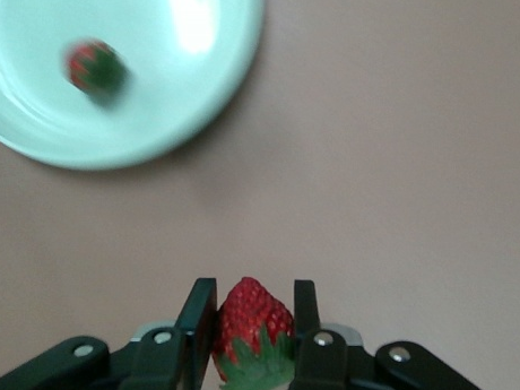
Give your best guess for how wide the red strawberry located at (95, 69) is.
~3.2 cm.
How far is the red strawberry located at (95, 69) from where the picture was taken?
~25.6 cm.
